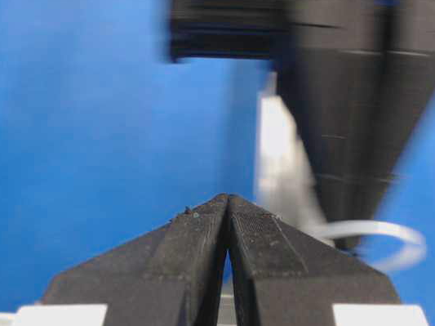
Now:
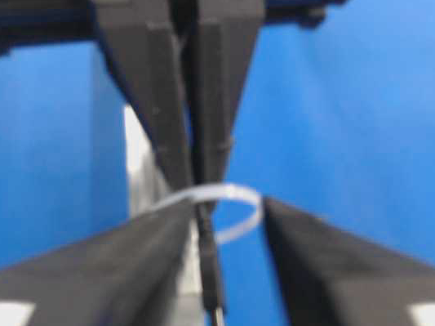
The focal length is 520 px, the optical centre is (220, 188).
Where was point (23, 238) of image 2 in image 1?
hidden
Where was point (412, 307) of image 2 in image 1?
on the gripper
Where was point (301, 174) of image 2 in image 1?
[429, 216]
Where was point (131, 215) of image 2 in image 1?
hidden
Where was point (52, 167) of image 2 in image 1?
[177, 175]
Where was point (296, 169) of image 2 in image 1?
[424, 211]
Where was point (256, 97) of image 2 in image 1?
hidden
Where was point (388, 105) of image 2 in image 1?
out of view
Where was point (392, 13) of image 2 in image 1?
out of view
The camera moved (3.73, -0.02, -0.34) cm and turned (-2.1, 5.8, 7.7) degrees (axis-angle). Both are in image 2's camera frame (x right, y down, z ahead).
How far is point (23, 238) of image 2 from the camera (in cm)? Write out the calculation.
Same point in image 1: hidden, so can't triangulate
Depth ≈ 25.2 cm
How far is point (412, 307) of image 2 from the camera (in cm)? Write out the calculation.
Same point in image 1: it moves with the camera, so can't triangulate
Depth ≈ 6.8 cm
